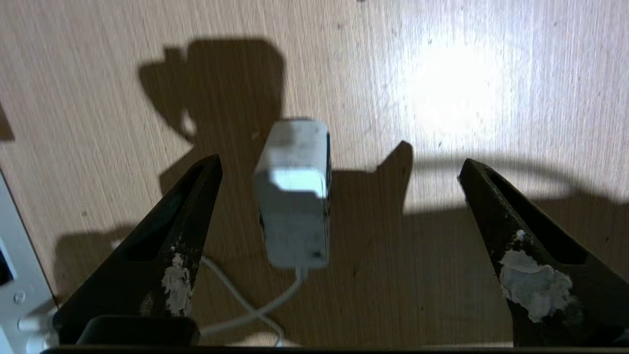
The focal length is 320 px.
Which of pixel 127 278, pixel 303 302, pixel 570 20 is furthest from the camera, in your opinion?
pixel 303 302

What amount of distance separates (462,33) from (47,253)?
0.256 m

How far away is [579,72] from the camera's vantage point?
0.156m

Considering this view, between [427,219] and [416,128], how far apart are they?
5.1 centimetres

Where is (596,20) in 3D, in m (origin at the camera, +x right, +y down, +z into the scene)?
(0.132, -0.076, 0.150)

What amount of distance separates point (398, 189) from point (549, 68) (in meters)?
0.093

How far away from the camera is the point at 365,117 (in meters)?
0.163

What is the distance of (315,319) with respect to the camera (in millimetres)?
205

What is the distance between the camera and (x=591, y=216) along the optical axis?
181 millimetres

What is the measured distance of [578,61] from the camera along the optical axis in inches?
6.10

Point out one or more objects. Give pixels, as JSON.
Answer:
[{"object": "adapter", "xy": [293, 191]}]

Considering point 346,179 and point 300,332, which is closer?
point 346,179

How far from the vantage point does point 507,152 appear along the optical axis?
0.556ft

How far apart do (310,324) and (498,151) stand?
153mm

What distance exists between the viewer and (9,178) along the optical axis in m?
0.185

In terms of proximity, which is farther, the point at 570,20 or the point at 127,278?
the point at 570,20

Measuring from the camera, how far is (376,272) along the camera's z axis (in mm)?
193

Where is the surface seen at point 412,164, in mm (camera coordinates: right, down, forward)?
(51, -9, 170)
